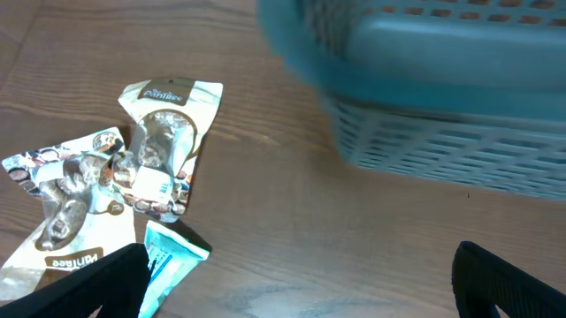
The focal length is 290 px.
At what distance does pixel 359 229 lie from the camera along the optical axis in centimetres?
37.2

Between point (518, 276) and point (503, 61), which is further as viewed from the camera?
point (503, 61)

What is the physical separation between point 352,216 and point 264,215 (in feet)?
0.383

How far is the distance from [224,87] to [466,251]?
42.0 cm

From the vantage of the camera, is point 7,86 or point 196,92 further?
point 7,86

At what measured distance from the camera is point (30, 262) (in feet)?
1.190

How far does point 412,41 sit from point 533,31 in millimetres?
154

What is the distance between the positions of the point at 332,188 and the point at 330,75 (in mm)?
271

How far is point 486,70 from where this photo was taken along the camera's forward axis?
387 millimetres

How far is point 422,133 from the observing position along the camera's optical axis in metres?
0.198

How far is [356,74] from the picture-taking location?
13.2 centimetres

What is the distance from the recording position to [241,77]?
1.495 feet

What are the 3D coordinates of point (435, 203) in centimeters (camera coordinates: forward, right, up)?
(37.1, 19.5, -5.8)

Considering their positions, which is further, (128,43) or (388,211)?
(128,43)

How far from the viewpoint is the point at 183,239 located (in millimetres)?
370

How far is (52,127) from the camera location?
0.467 meters

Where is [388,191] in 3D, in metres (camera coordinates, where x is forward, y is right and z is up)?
(0.381, 0.137, -0.042)
